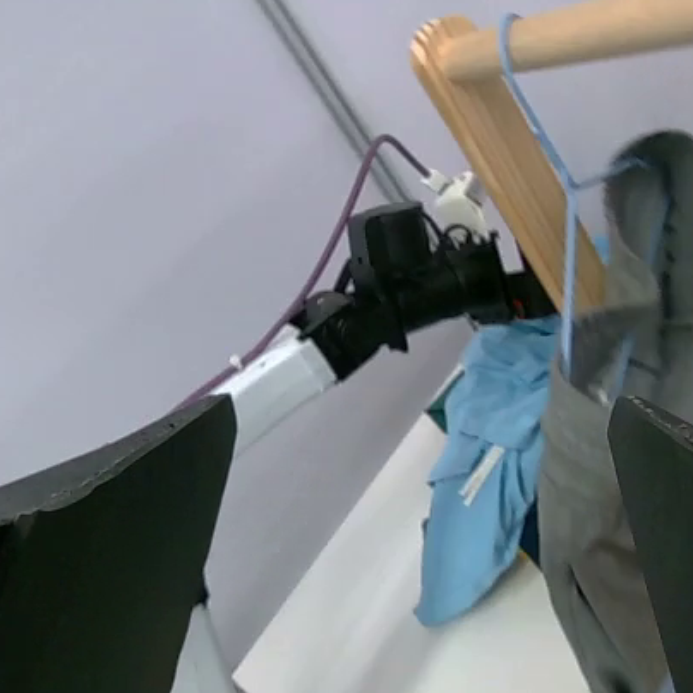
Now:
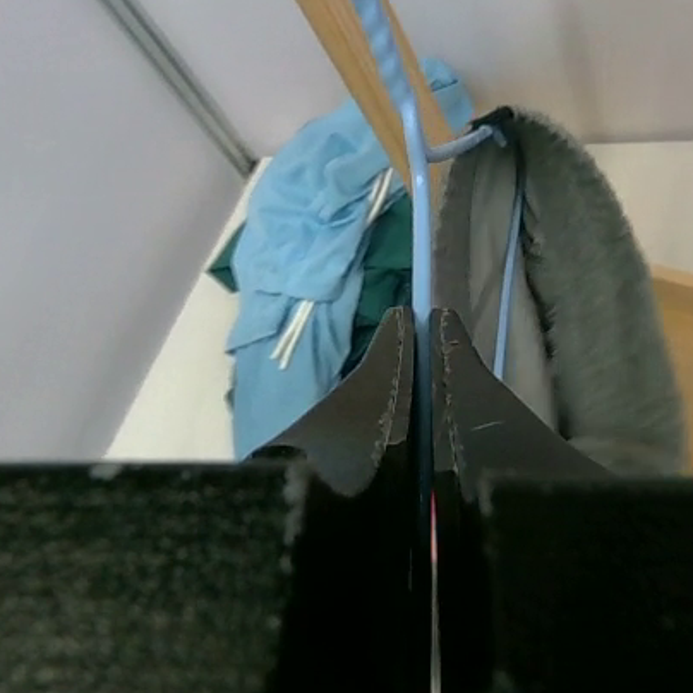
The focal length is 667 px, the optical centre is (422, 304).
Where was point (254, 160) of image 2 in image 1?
hidden
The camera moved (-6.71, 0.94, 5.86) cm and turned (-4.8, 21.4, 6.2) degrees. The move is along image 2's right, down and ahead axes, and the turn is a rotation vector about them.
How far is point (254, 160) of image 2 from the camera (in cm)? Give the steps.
In image 1: hidden, so can't triangulate
Depth ≈ 102.7 cm
